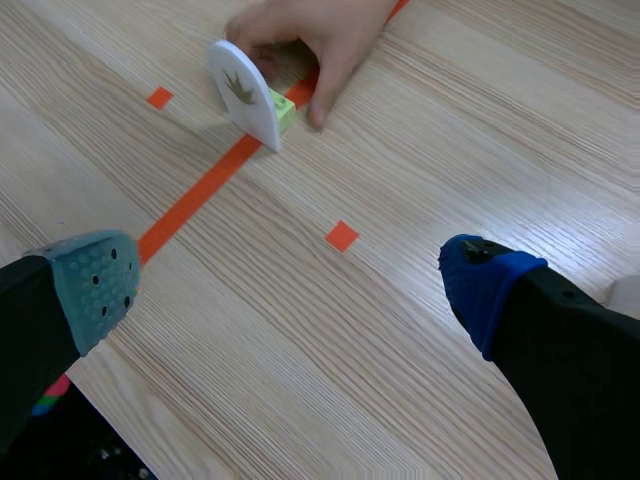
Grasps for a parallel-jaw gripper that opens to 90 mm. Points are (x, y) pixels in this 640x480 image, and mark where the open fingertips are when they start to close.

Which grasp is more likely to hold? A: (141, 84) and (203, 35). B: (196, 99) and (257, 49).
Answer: B

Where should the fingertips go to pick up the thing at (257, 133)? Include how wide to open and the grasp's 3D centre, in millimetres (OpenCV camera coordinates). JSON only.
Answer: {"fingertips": [[204, 55], [284, 112]], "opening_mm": 83, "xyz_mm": [-61, -114, 286]}

